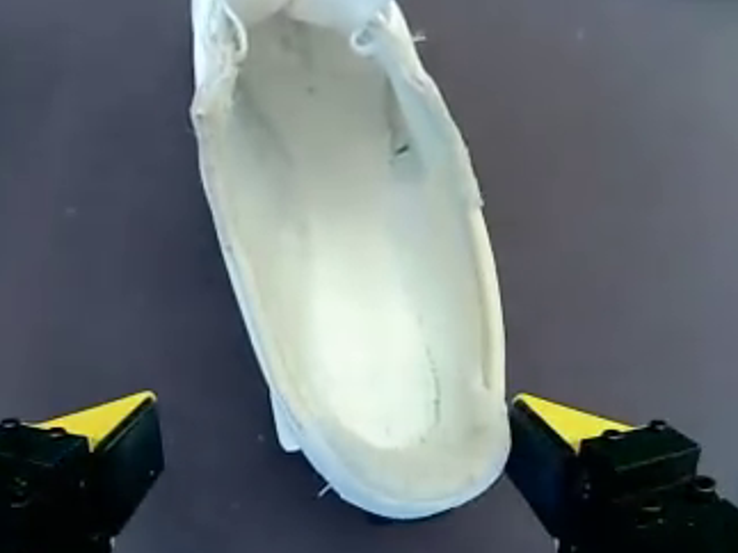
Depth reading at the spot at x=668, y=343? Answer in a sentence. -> The camera's distance to the spot at x=668, y=343 comes out to 22.7 centimeters.
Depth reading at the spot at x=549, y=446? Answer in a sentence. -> The camera's distance to the spot at x=549, y=446 comes out to 9.0 centimeters.
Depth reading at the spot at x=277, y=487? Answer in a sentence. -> The camera's distance to the spot at x=277, y=487 comes out to 20.7 centimeters.
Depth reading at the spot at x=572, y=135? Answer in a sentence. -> The camera's distance to the spot at x=572, y=135 comes out to 24.0 centimeters.
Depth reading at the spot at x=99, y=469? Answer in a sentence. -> The camera's distance to the spot at x=99, y=469 comes out to 7.5 centimeters.
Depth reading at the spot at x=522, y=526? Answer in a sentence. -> The camera's distance to the spot at x=522, y=526 comes out to 21.0 centimeters.
